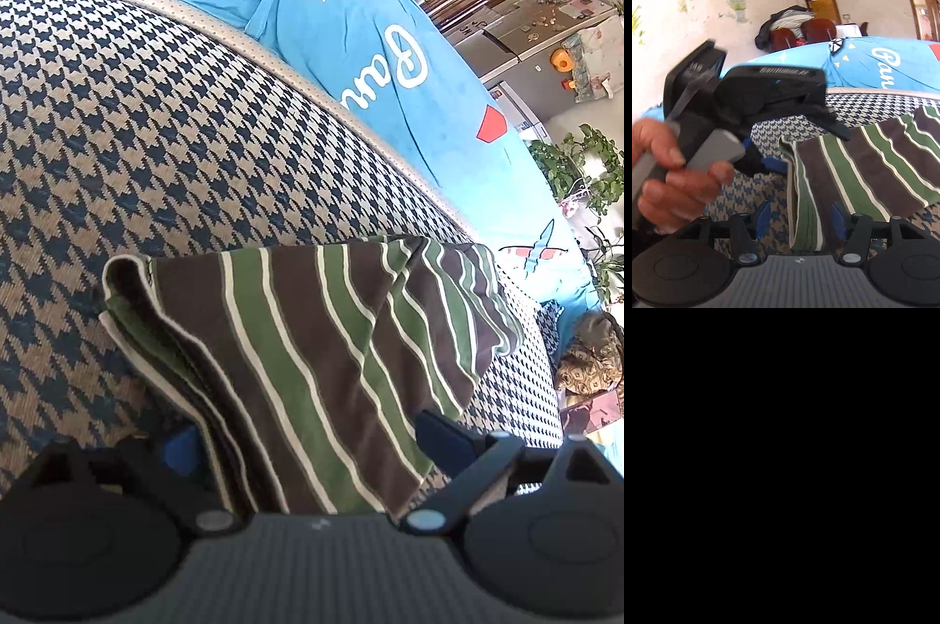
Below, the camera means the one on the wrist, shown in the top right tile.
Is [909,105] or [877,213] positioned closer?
[877,213]

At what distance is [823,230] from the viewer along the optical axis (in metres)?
0.17

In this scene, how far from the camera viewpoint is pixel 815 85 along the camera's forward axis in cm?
11.6

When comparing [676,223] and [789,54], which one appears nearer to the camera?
[676,223]

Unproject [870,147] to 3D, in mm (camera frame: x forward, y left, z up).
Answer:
(245, -126, 11)

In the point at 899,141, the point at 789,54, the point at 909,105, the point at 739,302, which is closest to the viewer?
the point at 739,302

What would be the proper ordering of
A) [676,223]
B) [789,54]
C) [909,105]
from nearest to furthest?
[676,223] < [909,105] < [789,54]

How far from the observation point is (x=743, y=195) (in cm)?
24.7

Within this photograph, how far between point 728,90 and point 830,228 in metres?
0.16

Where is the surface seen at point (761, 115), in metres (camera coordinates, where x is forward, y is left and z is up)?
(0.142, 0.021, 0.032)

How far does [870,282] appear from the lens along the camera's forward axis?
1.53 inches

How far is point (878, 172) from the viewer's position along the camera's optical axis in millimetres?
203

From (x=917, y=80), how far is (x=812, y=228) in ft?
1.61

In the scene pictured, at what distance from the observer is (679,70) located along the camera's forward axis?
11.2 centimetres

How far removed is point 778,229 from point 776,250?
26 mm

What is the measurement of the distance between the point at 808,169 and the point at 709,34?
1.63m

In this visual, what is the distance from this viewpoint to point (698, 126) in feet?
0.43

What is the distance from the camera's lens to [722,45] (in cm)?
135.3

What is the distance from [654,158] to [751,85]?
8.7 cm

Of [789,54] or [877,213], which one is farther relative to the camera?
[789,54]

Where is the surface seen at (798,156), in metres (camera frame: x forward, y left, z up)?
(0.275, -0.020, -0.003)

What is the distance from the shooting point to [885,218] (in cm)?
14.9

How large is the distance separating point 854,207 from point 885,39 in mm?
512
